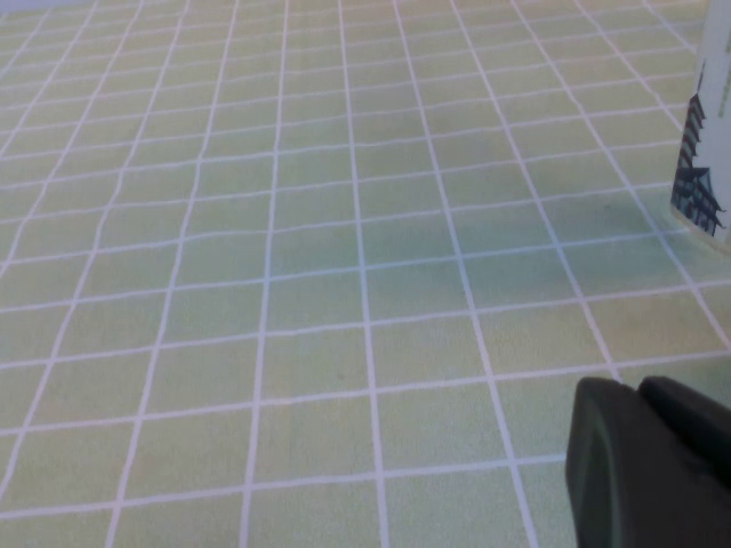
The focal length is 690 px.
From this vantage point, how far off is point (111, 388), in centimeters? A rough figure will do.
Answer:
29 cm, roughly.
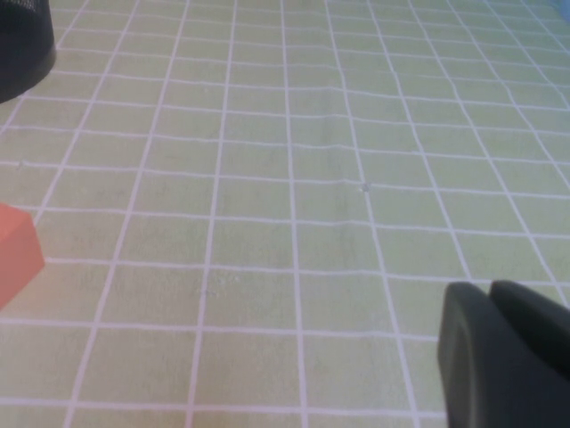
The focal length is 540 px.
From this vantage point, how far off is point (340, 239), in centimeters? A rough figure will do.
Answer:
31 cm, roughly.
